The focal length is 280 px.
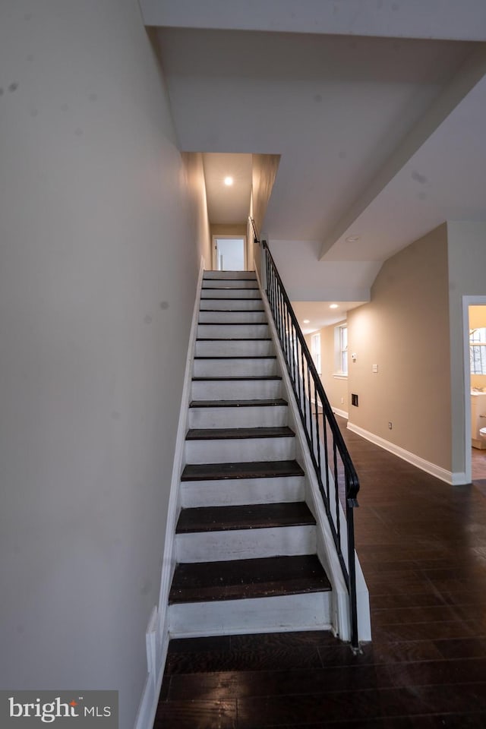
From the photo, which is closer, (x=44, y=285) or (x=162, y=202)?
(x=44, y=285)

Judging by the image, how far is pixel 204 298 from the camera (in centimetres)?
354

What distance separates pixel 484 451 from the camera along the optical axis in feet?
14.5

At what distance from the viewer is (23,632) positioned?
0.49m

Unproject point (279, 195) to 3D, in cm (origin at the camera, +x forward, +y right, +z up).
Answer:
(290, 38, 172)

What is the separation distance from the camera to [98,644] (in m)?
0.73

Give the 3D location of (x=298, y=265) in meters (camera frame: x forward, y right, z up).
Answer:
(4.23, 0.82, 1.47)

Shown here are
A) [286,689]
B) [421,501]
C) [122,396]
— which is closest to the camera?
[122,396]

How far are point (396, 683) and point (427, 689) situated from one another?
0.39 feet

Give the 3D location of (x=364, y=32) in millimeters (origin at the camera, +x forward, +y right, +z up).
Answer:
(1327, 568, 1549)

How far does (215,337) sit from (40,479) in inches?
102

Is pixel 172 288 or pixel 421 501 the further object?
pixel 421 501

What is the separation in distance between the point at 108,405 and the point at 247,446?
4.39 feet

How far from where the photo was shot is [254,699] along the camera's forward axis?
112 centimetres

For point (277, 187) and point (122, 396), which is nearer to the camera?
point (122, 396)

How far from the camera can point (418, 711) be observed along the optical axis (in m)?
1.09

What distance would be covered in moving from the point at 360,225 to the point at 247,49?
6.61ft

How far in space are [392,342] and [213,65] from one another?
3602 millimetres

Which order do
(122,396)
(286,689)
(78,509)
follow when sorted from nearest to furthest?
(78,509), (122,396), (286,689)

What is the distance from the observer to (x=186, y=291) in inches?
102

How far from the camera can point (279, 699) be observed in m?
1.12

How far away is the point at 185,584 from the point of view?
4.66 ft

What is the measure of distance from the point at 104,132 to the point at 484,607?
106 inches
